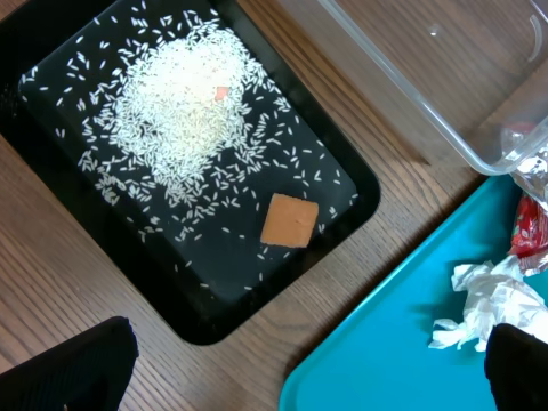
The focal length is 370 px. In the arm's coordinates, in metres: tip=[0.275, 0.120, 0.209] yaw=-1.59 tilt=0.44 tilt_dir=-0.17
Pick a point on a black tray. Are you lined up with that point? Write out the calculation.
Black tray: pixel (30, 34)
Going straight down, the gripper lands at: (292, 244)
Error right in the picture ≈ -0.194 m
Error up in the picture ≈ 0.153 m
Picture right, in the arm's axes = (cos(yaw), sin(yaw)) = (cos(-1.59), sin(-1.59)) = (-0.019, -1.000)
Picture up, in the arm's axes = (-sin(yaw), cos(yaw)) = (1.000, -0.019)
Move = error right * picture right + error up * picture up = -0.194 * (-0.019, -1.000) + 0.153 * (1.000, -0.019) = (0.157, 0.191) m
Goal = tip + move = (0.275, 0.120) + (0.157, 0.191) = (0.432, 0.311) m
Length of the move = sqrt(0.157^2 + 0.191^2) = 0.247 m
Lined up (within 0.02 m)? 0.247 >= 0.02, so no
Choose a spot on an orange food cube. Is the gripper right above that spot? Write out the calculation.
Orange food cube: pixel (291, 217)
Going straight down, the gripper lands at: (292, 244)
Error right in the picture ≈ -0.001 m
Error up in the picture ≈ 0.020 m
Picture right, in the arm's axes = (cos(yaw), sin(yaw)) = (cos(-1.59), sin(-1.59)) = (-0.019, -1.000)
Picture up, in the arm's axes = (-sin(yaw), cos(yaw)) = (1.000, -0.019)
Move = error right * picture right + error up * picture up = -0.001 * (-0.019, -1.000) + 0.020 * (1.000, -0.019) = (0.020, 0.001) m
Goal = tip + move = (0.275, 0.120) + (0.020, 0.001) = (0.295, 0.121) m
Length of the move = sqrt(0.020^2 + 0.001^2) = 0.02002 m
Lined up (within 0.02 m)? 0.02002 >= 0.02, so no
